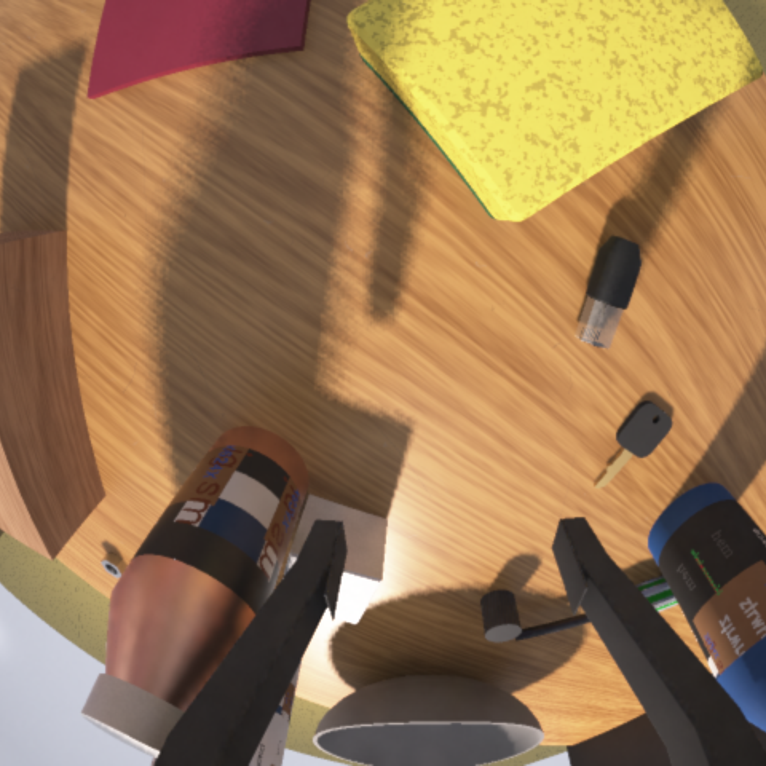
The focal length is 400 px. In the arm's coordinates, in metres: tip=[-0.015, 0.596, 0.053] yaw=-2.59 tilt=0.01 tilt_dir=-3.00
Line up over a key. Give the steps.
Key: pixel (637, 438)
Spot straight below the gripper: (444, 458)
Offset right in the picture ≈ 0.083 m
Offset up in the picture ≈ 0.009 m
Picture right, in the arm's axes = (cos(yaw), sin(yaw)) = (cos(-2.59), sin(-2.59)) = (-0.852, -0.524)
Picture up, in the arm's axes = (-sin(yaw), cos(yaw)) = (0.524, -0.852)
Move = offset right × picture right + offset up × picture up = 0.083 × (-0.852, -0.524) + 0.009 × (0.524, -0.852) = (-0.066, -0.051) m
New position = tip + move = (-0.015, 0.596) + (-0.066, -0.051) = (-0.081, 0.545) m
Distance to move = √((-0.066)² + (-0.051)²) = 0.083 m
Lined up to begin with (within 0.02 m)? 0.083 ≥ 0.02, so no
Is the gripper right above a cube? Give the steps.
Cube: pixel (359, 556)
Spot straight below the gripper: (444, 458)
Offset right in the picture ≈ -0.033 m
Offset up in the picture ≈ -0.029 m
Picture right, in the arm's axes = (cos(yaw), sin(yaw)) = (cos(-2.59), sin(-2.59)) = (-0.852, -0.524)
Picture up, in the arm's axes = (-sin(yaw), cos(yaw)) = (0.524, -0.852)
Move = offset right × picture right + offset up × picture up = -0.033 × (-0.852, -0.524) + (-0.029) × (0.524, -0.852) = (0.013, 0.042) m
New position = tip + move = (-0.015, 0.596) + (0.013, 0.042) = (-0.002, 0.638) m
Distance to move = √(0.013² + 0.042²) = 0.044 m
Lined up (within 0.02 m)? 0.044 ≥ 0.02, so no
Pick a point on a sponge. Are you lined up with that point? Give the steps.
Sponge: pixel (549, 82)
Spot straight below the gripper: (444, 458)
Offset right in the picture ≈ 0.023 m
Offset up in the picture ≈ 0.128 m
Picture right, in the arm's axes = (cos(yaw), sin(yaw)) = (cos(-2.59), sin(-2.59)) = (-0.852, -0.524)
Picture up, in the arm's axes = (-sin(yaw), cos(yaw)) = (0.524, -0.852)
Move = offset right × picture right + offset up × picture up = 0.023 × (-0.852, -0.524) + 0.128 × (0.524, -0.852) = (0.047, -0.121) m
New position = tip + move = (-0.015, 0.596) + (0.047, -0.121) = (0.032, 0.475) m
Distance to move = √(0.047² + (-0.121)²) = 0.130 m
Lined up (within 0.02 m)? 0.130 ≥ 0.02, so no
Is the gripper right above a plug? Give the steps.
Plug: pixel (608, 291)
Spot straight below the gripper: (444, 458)
Offset right in the picture ≈ 0.051 m
Offset up in the picture ≈ 0.071 m
Picture right, in the arm's axes = (cos(yaw), sin(yaw)) = (cos(-2.59), sin(-2.59)) = (-0.852, -0.524)
Picture up, in the arm's axes = (-sin(yaw), cos(yaw)) = (0.524, -0.852)
Move = offset right × picture right + offset up × picture up = 0.051 × (-0.852, -0.524) + 0.071 × (0.524, -0.852) = (-0.006, -0.087) m
New position = tip + move = (-0.015, 0.596) + (-0.006, -0.087) = (-0.021, 0.509) m
Distance to move = √((-0.006)² + (-0.087)²) = 0.087 m
Lined up (within 0.02 m)? 0.087 ≥ 0.02, so no
